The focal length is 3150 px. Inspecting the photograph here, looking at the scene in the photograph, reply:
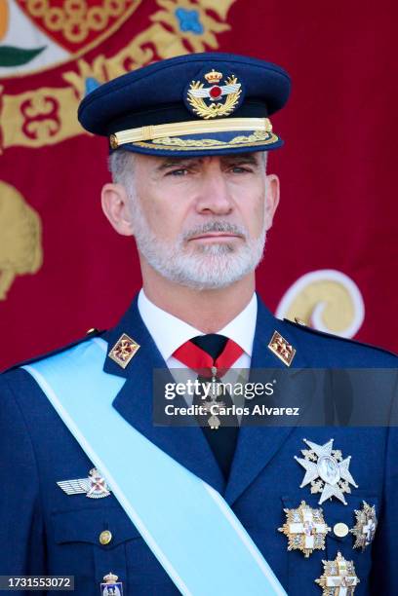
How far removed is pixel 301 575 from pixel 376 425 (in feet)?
1.41

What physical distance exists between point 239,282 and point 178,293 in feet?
0.42

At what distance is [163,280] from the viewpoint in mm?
6324

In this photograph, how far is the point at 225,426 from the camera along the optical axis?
6.24 m

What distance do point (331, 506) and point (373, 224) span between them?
78.0 inches

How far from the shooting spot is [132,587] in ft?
19.6

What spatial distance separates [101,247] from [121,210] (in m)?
1.57

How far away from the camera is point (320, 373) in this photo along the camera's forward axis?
256 inches

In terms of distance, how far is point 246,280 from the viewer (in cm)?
632

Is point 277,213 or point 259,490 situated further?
point 277,213

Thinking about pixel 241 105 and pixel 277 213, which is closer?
pixel 241 105

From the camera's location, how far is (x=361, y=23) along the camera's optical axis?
7926 mm

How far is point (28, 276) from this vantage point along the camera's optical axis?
797 centimetres

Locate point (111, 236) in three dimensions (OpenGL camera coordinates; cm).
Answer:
(-22, 16, -808)

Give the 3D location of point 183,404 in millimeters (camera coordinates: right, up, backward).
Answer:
(-30, -212, -6266)

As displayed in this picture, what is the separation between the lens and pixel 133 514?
6.07 metres

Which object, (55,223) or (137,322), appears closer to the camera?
(137,322)

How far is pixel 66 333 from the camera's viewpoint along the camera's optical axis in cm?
805

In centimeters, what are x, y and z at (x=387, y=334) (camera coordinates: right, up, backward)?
(48, -9, -799)

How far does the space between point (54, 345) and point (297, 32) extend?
1.01 m

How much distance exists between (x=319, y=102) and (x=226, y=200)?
6.43 ft
